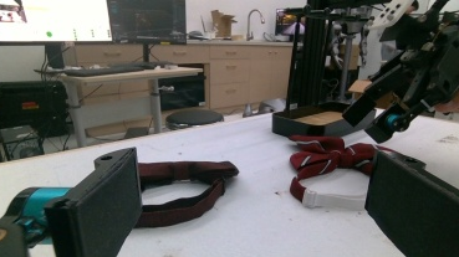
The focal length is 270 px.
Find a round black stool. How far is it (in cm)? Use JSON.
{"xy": [188, 118], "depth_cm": 143.6}
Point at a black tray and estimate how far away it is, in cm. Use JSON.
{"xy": [289, 123], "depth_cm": 42.2}
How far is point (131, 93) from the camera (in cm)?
240.4
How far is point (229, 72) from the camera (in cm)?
304.0
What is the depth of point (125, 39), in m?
1.733
